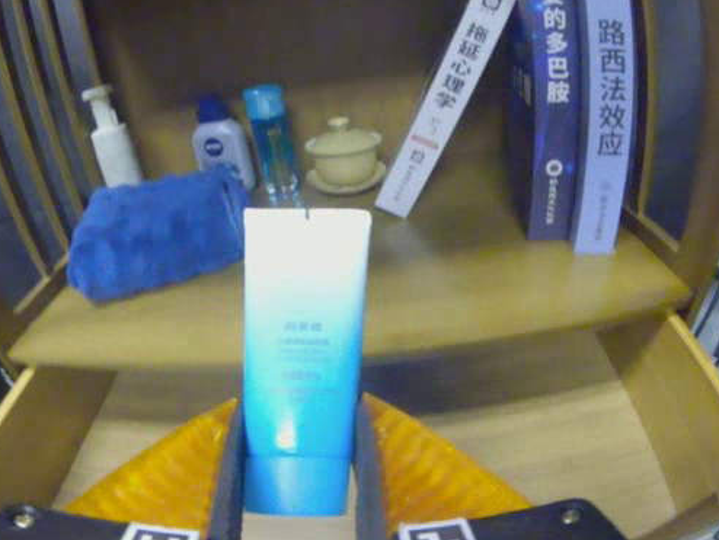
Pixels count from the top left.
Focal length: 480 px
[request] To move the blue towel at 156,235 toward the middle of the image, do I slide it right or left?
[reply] right
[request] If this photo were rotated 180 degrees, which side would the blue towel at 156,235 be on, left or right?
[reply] right
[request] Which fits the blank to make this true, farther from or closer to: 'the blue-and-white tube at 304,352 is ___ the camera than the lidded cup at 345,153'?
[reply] closer to
